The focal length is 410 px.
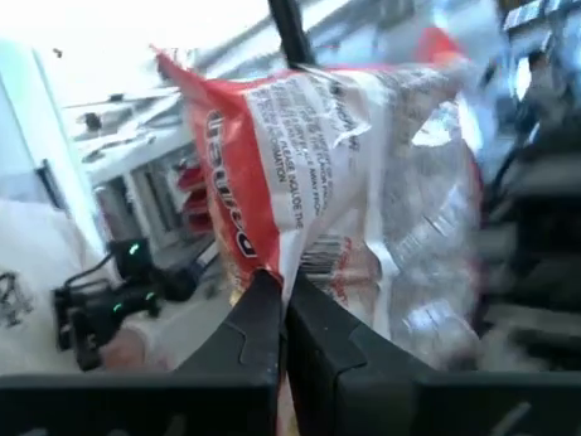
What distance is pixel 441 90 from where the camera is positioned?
0.131m

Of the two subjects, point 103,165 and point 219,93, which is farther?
point 103,165

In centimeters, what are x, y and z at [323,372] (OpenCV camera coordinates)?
(0.5, 2.6, 6.9)

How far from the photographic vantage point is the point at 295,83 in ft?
0.340

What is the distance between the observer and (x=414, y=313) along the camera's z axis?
0.138m

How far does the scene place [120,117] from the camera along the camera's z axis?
12.449 feet

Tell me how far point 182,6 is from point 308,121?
410.7cm

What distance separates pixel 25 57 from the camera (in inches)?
113.16

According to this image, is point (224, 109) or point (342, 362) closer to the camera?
point (342, 362)

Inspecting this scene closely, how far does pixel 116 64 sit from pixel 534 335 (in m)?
4.019

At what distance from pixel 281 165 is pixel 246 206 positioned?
0.52 inches

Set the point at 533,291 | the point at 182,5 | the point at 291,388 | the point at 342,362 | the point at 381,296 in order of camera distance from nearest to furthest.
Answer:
the point at 342,362 → the point at 291,388 → the point at 381,296 → the point at 533,291 → the point at 182,5

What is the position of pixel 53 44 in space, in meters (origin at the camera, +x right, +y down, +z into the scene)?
(-1.967, -1.444, 3.178)

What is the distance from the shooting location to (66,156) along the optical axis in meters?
3.095

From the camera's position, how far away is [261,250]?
0.330ft

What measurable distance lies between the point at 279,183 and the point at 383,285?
47mm

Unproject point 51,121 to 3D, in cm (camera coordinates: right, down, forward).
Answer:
(-187.6, -75.8, 300.4)

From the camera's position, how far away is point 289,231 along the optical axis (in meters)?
0.097

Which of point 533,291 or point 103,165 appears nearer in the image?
point 533,291

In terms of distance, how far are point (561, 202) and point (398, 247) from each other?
0.172m

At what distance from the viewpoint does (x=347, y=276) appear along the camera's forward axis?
0.381 feet

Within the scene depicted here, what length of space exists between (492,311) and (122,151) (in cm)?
401.7

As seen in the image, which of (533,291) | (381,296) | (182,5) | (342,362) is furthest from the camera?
(182,5)
